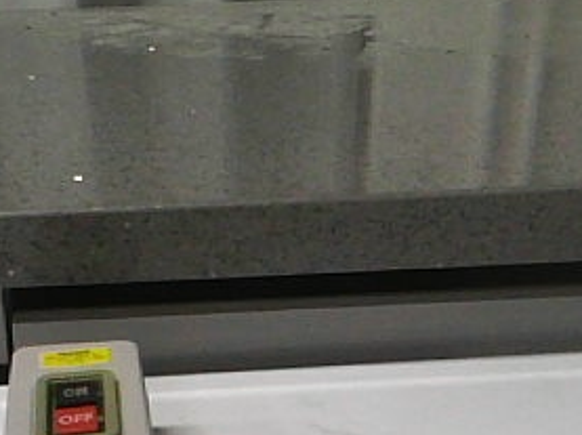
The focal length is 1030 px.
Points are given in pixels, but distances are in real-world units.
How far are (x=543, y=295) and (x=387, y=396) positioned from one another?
0.344 ft

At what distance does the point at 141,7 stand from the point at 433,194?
2.183 feet

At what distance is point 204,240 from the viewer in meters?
0.507

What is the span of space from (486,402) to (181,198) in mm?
181

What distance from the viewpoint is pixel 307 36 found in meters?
0.920

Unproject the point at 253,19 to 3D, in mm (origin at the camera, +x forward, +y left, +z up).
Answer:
(1009, 37, 187)

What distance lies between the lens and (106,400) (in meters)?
0.408

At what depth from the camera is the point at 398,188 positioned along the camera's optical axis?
53.0cm

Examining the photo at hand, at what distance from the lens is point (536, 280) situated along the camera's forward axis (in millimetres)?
575

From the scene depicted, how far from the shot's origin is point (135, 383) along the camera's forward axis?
1.399 feet

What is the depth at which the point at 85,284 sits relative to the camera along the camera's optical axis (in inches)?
19.75

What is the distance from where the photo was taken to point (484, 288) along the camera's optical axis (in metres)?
0.567

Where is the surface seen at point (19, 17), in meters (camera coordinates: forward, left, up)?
(1.016, 0.267, 0.197)

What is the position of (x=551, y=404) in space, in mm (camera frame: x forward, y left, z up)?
(525, -127, -92)

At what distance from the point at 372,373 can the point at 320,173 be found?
0.356ft

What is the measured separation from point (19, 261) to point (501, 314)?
0.255m

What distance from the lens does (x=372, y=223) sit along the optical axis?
1.703 ft
